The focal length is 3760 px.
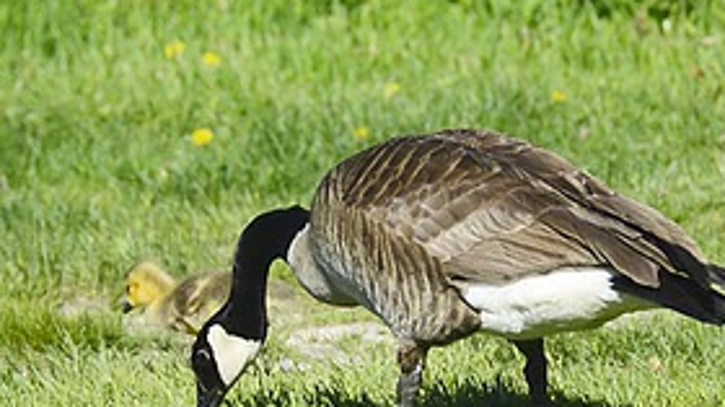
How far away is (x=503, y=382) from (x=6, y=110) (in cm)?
822

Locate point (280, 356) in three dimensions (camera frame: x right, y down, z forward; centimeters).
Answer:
(-31, 59, 1440)

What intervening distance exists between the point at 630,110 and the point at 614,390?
7742mm

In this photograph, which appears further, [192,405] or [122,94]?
[122,94]

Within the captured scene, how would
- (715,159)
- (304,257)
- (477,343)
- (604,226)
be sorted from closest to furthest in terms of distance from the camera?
(604,226)
(304,257)
(477,343)
(715,159)

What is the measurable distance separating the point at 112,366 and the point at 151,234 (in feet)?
12.1

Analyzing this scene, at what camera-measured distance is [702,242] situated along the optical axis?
16.4 meters

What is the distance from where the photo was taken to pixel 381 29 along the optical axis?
22.9 meters

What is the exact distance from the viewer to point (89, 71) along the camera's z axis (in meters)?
22.0

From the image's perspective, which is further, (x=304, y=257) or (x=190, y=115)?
(x=190, y=115)

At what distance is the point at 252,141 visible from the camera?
19425 mm

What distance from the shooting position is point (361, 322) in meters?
15.5

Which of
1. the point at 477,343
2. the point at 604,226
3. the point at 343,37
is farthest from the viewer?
the point at 343,37

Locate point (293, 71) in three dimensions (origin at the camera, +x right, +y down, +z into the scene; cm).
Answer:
(-40, -77, 2181)

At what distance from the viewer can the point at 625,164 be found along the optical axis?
1858 centimetres

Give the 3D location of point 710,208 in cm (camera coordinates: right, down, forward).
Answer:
(161, 2, 1731)

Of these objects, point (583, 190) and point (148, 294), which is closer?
point (583, 190)

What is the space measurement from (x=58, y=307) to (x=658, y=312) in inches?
99.1

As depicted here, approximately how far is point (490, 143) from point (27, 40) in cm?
1189

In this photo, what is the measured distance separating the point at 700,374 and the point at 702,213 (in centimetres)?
460

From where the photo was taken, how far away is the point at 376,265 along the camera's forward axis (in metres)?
10.9

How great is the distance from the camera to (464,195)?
1055 cm

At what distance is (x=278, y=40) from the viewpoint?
2240cm
